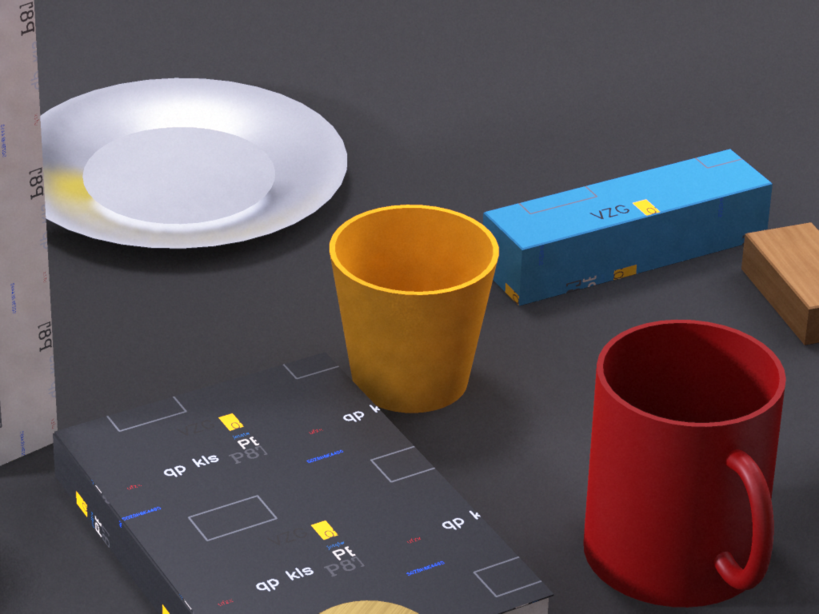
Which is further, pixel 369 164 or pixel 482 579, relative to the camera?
pixel 369 164

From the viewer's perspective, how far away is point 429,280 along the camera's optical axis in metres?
1.525

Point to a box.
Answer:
(627, 225)

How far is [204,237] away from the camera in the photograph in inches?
63.49

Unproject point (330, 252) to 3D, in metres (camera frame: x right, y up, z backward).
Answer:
(-0.042, 0.029, -1.468)

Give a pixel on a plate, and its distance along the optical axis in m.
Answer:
(186, 162), 1.702 m

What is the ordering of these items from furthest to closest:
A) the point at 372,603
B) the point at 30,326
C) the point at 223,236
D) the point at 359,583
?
the point at 223,236, the point at 30,326, the point at 359,583, the point at 372,603

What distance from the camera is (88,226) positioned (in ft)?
5.313

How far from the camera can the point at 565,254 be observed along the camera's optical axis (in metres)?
1.580

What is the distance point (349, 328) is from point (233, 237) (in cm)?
16.0

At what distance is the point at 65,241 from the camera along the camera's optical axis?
1.630m

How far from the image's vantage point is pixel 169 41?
184.2 cm

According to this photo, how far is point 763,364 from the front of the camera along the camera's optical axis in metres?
1.361

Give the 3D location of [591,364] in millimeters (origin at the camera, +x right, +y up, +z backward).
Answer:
(101, -32, -1537)

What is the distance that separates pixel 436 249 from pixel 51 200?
26.2 cm

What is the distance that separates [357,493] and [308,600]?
8.8cm

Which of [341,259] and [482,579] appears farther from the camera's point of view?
[341,259]

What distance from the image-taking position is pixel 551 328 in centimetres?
156.5

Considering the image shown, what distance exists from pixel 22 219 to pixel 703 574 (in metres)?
0.378
